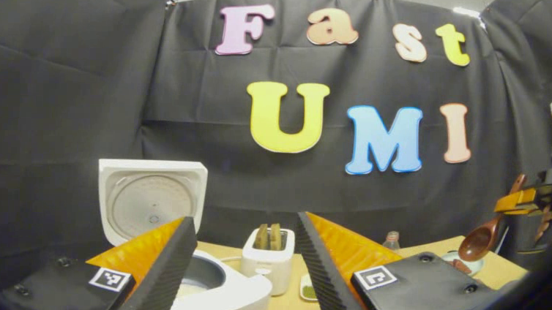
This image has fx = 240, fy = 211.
the surface at (157, 10) → the surface at (142, 271) length (inches):
64
3D distance between the surface at (263, 85) and the surface at (237, 80) (inches):
6
the surface at (304, 28) distance to camera (inches):
40
depth of the surface at (142, 271) (inches):
3
